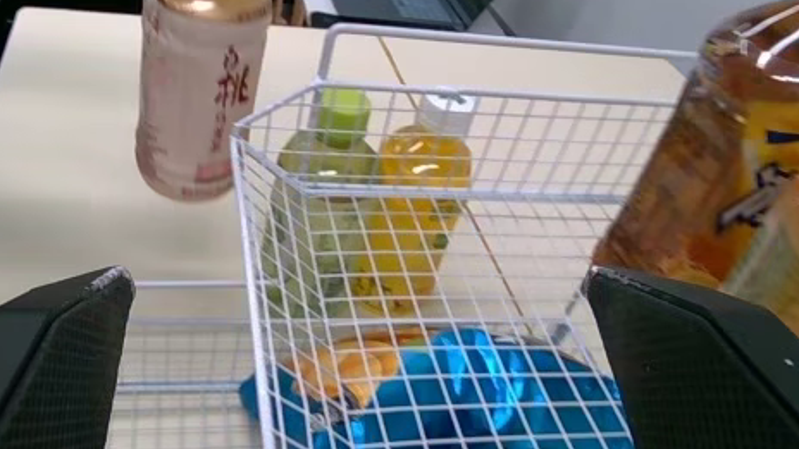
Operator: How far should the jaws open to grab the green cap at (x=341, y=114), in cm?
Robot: approx. 2.7 centimeters
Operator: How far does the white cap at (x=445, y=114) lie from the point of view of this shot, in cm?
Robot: approx. 35.7 centimeters
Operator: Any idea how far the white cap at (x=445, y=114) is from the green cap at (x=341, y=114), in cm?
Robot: approx. 5.8 centimeters
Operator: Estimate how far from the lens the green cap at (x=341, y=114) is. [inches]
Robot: approx. 13.4 inches
